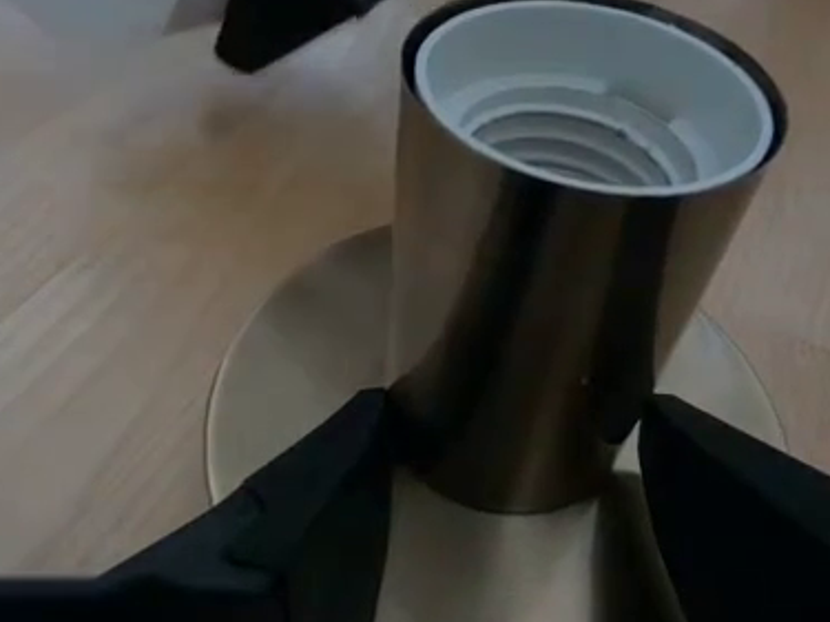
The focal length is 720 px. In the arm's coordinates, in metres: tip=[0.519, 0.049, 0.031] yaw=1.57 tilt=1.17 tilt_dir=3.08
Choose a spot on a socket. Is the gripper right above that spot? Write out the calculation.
Socket: at (578, 297)
Going straight down, the gripper lands at: (500, 479)
Error right in the picture ≈ -0.001 m
Error up in the picture ≈ -0.009 m (measured parallel to the ground, though from here the point appears above the landing spot)
Picture right, in the arm's axes = (cos(yaw), sin(yaw)) = (cos(1.57), sin(1.57)) = (0.001, 1.000)
Picture up, in the arm's axes = (-sin(yaw), cos(yaw)) = (-1.000, 0.001)
Move = error right · picture right + error up · picture up = -0.001 · (0.001, 1.000) + (-0.009) · (-1.000, 0.001) = (0.009, -0.001) m
Goal = tip + move = (0.519, 0.049) + (0.009, -0.001) = (0.528, 0.048) m
Length of the move = √(0.009² + (-0.001)²) = 0.009 m
Lined up (within 0.02 m)? 0.009 < 0.02, so yes
